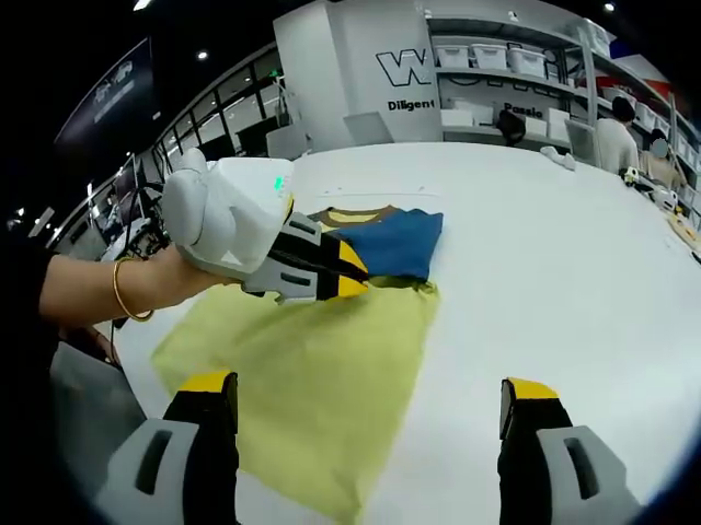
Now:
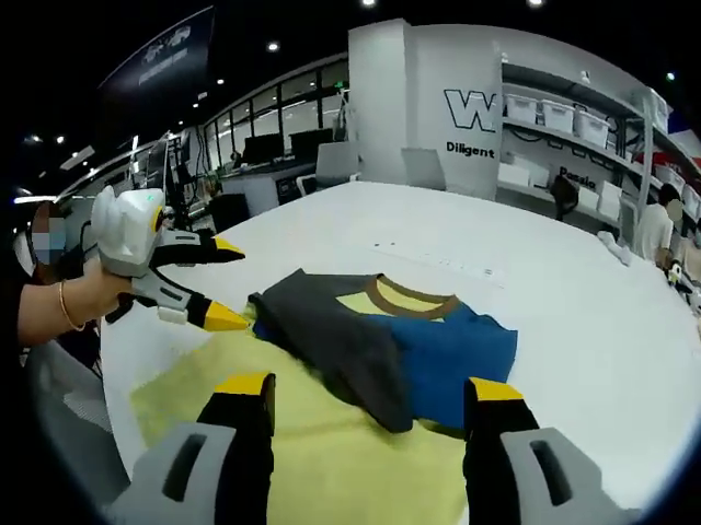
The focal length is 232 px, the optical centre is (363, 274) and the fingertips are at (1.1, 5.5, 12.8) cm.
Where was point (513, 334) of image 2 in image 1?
[438, 216]
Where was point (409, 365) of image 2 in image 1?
[358, 251]
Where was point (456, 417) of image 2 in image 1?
[397, 270]
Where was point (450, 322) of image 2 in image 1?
[387, 221]
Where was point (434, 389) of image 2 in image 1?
[378, 259]
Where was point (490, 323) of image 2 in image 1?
[417, 213]
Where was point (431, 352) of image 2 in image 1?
[372, 240]
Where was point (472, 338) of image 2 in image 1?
[405, 226]
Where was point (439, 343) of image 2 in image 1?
[379, 234]
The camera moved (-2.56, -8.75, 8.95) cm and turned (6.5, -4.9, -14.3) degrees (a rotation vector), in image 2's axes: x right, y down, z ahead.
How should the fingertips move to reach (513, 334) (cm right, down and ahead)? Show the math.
Same point in image 1: (438, 216)
Lens distortion: too large to triangulate
Estimated depth ≈ 22.6 cm
Right of the camera ≈ 17.7 cm
Down from the camera ≈ 7.1 cm
From the fingertips = (right, down, depth) - fingertips = (17.7, 7.1, 22.6) - (1.1, 5.5, 12.8) = (16.6, 1.6, 9.8) cm
If I closed now, would that point be between the fingertips? no
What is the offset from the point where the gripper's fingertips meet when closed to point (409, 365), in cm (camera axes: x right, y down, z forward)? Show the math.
Same point in image 1: (358, 251)
Lens distortion: too large to triangulate
Estimated depth ≈ 22.1 cm
Right of the camera ≈ 4.7 cm
Down from the camera ≈ 9.4 cm
From the fingertips = (right, down, depth) - fingertips = (4.7, 9.4, 22.1) - (1.1, 5.5, 12.8) = (3.6, 3.9, 9.3) cm
If I closed now, would that point be between the fingertips? no
